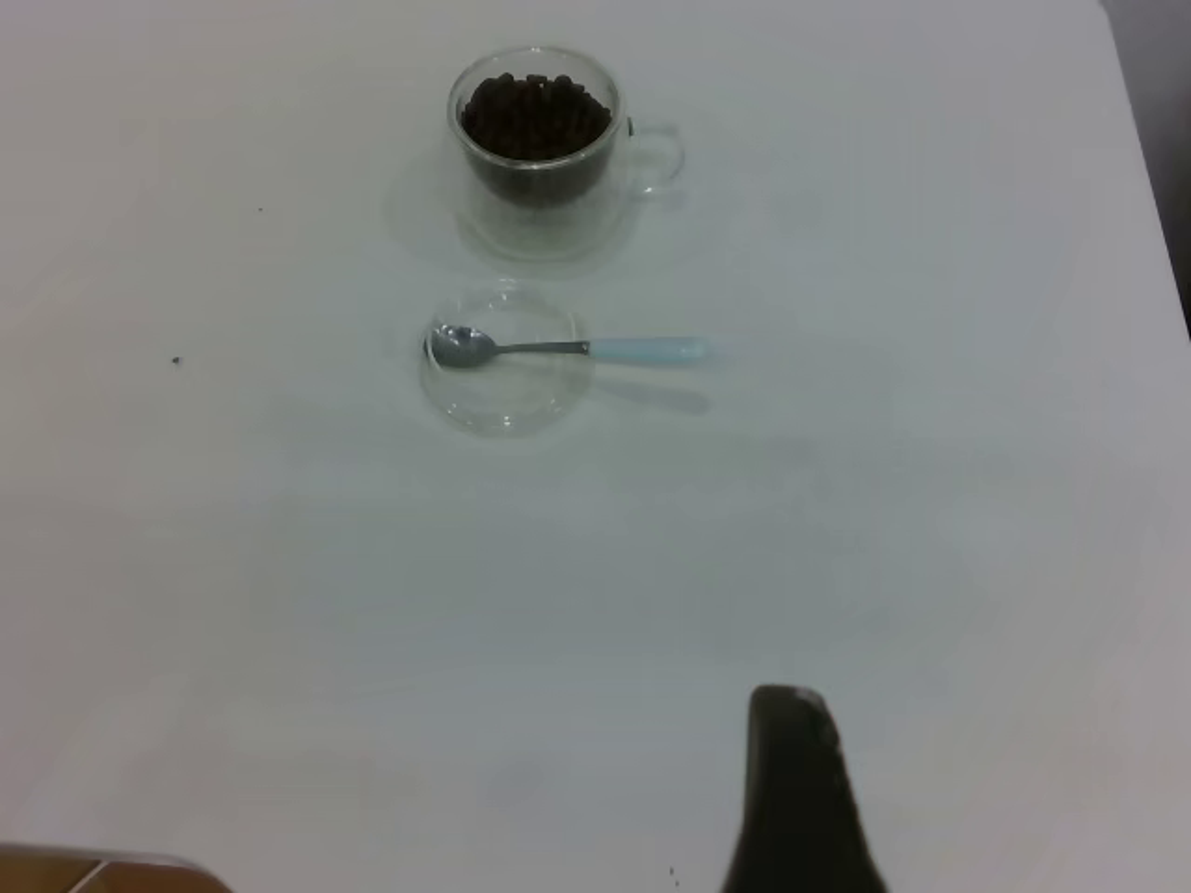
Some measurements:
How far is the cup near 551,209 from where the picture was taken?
~23.2 in.

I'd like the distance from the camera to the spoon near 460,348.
~22.4 in.

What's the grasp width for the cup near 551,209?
~4.4 in.

